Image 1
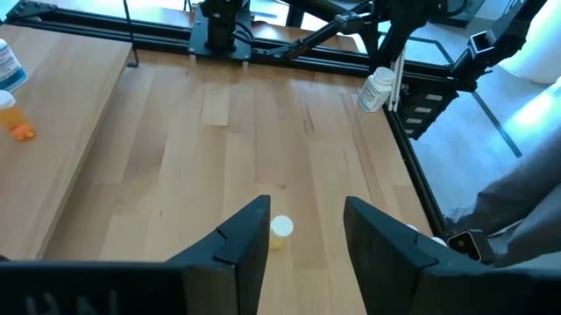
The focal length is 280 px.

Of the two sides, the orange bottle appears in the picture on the left.
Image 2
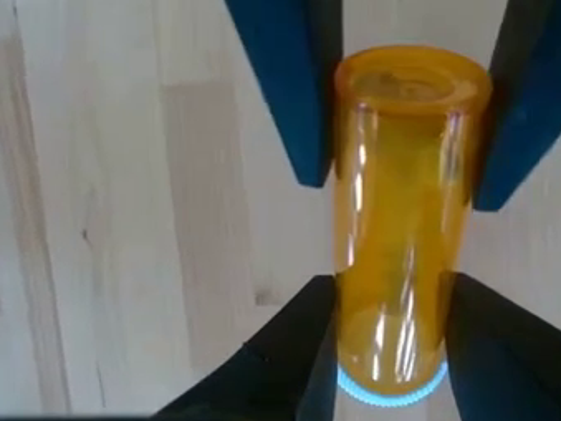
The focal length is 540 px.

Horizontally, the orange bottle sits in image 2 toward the right.
